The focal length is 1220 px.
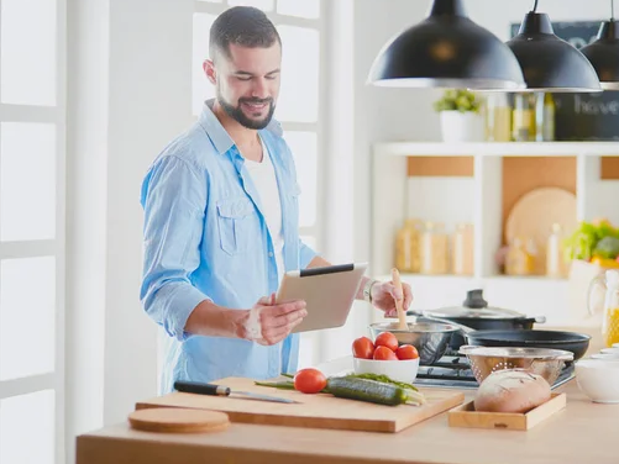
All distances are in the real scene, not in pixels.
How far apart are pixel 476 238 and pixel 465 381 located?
297 cm

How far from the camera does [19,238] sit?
4.05 meters

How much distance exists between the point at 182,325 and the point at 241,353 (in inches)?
12.1

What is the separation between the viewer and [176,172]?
3168mm

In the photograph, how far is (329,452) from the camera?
7.12 feet

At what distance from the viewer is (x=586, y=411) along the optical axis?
261 centimetres

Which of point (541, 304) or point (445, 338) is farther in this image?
point (541, 304)

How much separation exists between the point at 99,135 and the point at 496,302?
7.95ft

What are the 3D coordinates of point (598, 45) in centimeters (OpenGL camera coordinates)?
(96, 62, -403)

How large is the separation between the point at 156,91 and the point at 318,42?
1488 millimetres

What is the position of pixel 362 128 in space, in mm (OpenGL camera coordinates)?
(251, 487, -5777)

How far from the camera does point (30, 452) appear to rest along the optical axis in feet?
13.6

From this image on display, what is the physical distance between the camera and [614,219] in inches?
232

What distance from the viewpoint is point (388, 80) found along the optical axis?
9.63 feet

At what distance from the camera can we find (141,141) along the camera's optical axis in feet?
13.9

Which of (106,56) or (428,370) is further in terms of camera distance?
(106,56)

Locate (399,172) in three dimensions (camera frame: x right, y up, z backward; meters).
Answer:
(0.46, 0.30, -6.19)

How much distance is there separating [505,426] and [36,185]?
86.6 inches

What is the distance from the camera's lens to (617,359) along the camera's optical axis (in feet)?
9.30

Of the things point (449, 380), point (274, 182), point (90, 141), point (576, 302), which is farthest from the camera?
point (576, 302)

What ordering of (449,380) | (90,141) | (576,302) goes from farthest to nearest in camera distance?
(576,302) > (90,141) > (449,380)

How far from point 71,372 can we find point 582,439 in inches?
92.1
